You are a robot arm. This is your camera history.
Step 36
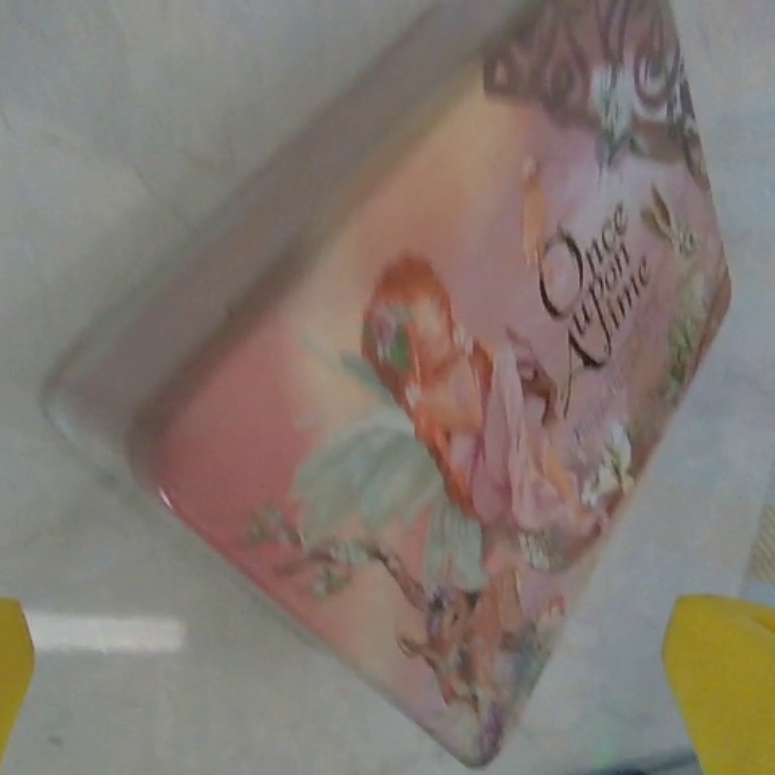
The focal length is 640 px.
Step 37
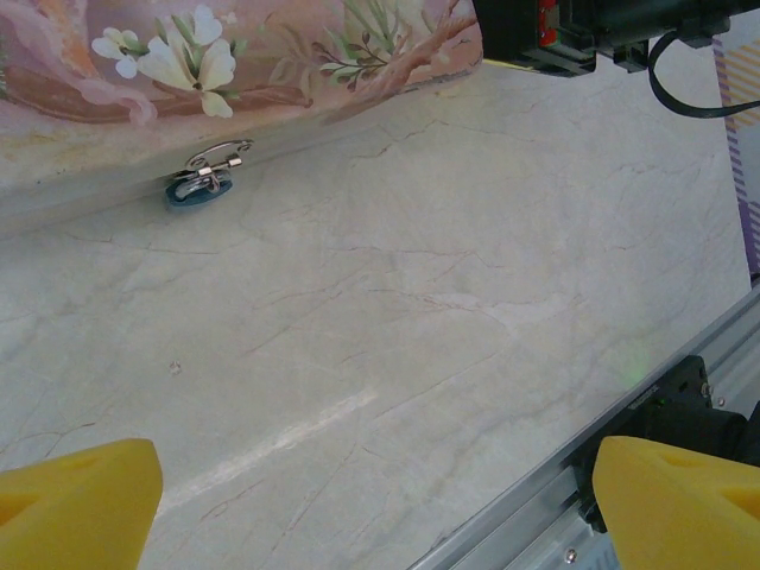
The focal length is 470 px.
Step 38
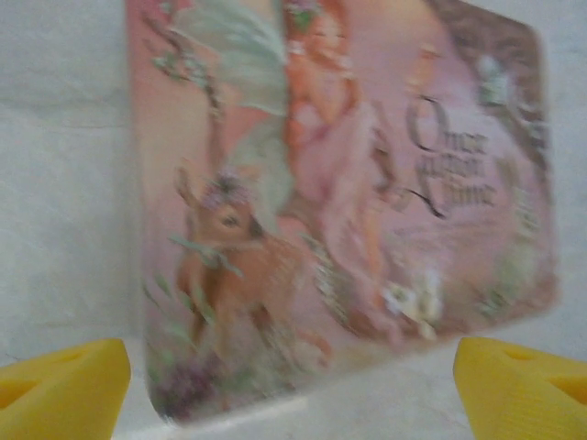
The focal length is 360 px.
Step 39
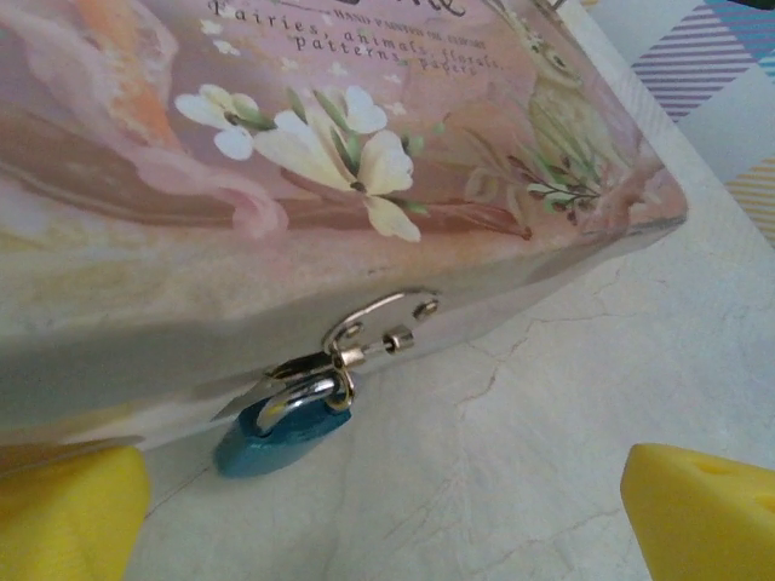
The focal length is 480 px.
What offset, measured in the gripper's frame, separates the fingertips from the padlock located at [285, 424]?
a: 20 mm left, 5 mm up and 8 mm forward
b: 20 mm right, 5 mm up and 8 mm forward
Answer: a
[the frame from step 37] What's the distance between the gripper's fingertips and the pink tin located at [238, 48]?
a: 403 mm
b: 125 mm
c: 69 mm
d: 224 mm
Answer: b
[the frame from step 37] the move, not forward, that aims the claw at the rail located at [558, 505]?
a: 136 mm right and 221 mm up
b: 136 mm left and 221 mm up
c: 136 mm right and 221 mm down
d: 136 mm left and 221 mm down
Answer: c
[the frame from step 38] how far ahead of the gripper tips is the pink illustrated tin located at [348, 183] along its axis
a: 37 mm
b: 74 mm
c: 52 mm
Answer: b
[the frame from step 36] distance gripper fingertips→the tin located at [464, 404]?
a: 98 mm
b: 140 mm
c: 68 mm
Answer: a
